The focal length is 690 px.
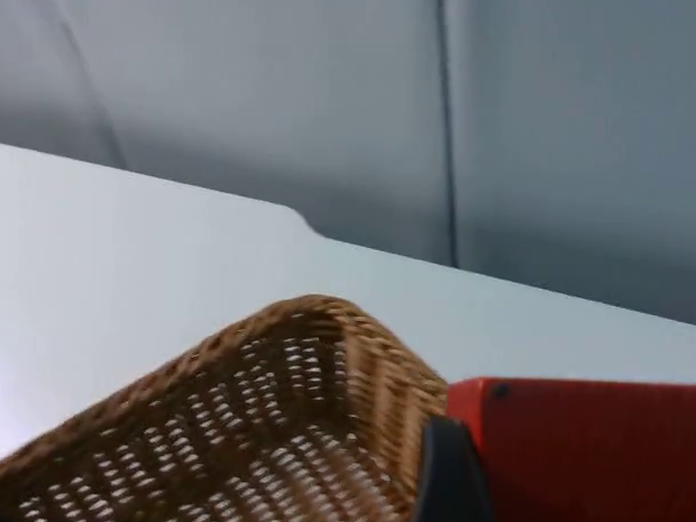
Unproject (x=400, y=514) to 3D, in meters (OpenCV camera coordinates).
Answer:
(0.031, 0.150, 0.408)

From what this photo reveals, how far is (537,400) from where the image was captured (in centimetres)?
11.0

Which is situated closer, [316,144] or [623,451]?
[623,451]

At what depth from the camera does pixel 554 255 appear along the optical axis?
0.612 meters

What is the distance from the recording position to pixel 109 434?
383 millimetres

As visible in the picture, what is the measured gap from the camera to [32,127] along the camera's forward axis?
82.8 cm

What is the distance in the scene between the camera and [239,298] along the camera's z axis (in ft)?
1.864

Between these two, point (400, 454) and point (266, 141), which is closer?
point (400, 454)

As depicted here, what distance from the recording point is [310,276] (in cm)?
58.2

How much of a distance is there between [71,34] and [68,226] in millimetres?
192

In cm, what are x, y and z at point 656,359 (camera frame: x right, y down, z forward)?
(21.7, 6.9, 49.3)

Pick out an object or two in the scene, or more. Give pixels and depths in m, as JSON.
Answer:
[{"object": "grey wall", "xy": [326, 103], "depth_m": 0.610}]

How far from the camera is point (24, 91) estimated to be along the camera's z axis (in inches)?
30.99

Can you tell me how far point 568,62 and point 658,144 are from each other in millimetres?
89

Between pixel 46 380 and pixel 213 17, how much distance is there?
12.80 inches

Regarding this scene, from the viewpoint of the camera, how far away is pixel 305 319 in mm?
429

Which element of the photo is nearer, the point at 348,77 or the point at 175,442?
the point at 175,442
